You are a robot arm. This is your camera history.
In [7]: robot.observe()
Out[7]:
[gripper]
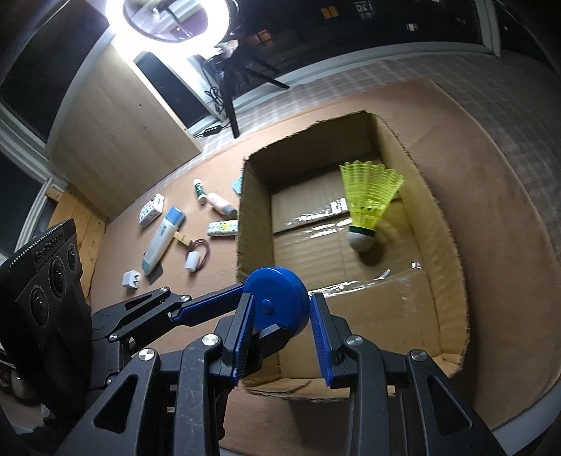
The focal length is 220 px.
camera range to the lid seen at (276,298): 12.4 centimetres
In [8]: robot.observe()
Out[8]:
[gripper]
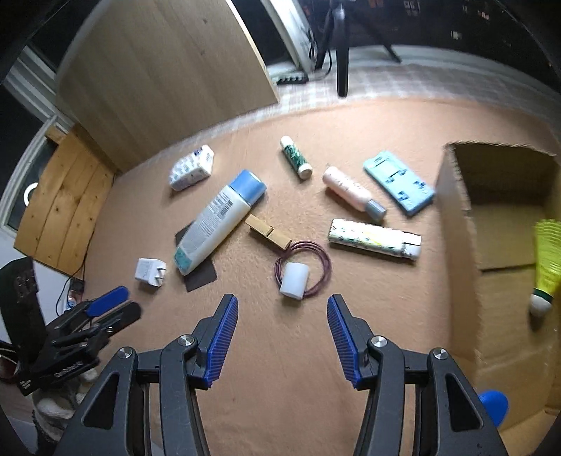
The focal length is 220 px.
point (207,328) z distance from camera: 8.6 centimetres
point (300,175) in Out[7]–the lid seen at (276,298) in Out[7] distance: 19.6 centimetres
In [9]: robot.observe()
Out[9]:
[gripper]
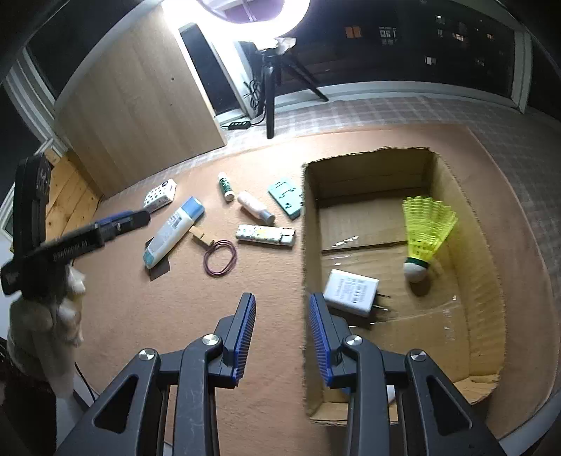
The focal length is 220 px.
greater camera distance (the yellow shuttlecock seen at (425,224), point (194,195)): Point (194,195)
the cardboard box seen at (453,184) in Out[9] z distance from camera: 17.0 centimetres
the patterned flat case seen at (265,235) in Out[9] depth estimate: 27.1 centimetres
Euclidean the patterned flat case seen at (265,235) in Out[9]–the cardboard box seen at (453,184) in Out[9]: 23.2 centimetres
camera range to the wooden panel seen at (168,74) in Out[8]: 27.0 centimetres
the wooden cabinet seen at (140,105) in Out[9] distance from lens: 35.6 centimetres
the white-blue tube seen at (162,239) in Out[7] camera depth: 35.1 centimetres
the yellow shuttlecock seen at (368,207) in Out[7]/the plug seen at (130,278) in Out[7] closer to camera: The yellow shuttlecock
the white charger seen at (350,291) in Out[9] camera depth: 18.6 centimetres
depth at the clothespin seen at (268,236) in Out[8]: 20.9 centimetres
